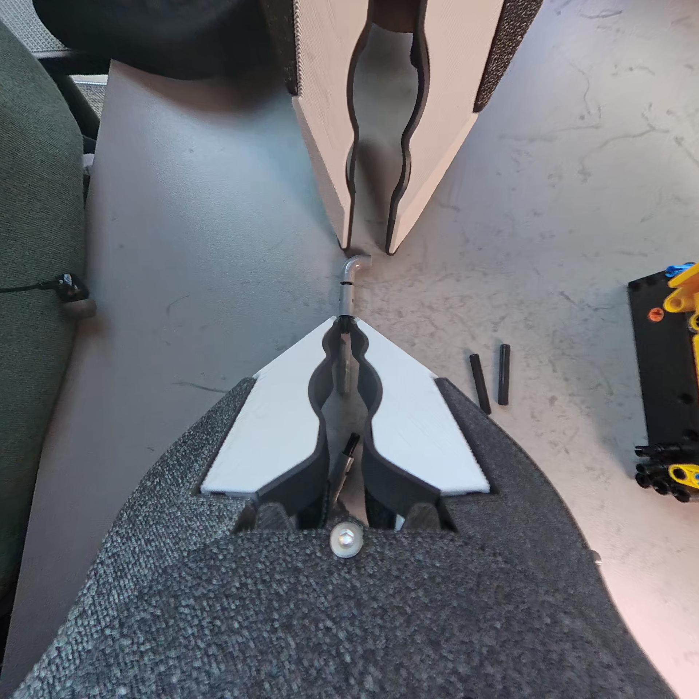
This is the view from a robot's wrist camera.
**Question:** Judging by depth only, is pixel (269, 411) nearer to the viewer than pixel (568, 94)? Return a boolean.
**Answer:** True

**Question:** Is the camera more than 0.3 meters away from pixel (384, 162)? Return a boolean.
**Answer:** False

**Question:** What's the distance to pixel (279, 161) from the camera position in meters? Reply in plain English.
**Answer:** Around 0.165 meters.

**Question:** Measure how far pixel (384, 162) and pixel (568, 94) are from each other. I need it in meters. Reply in plain English.
**Answer:** My estimate is 0.115 meters.

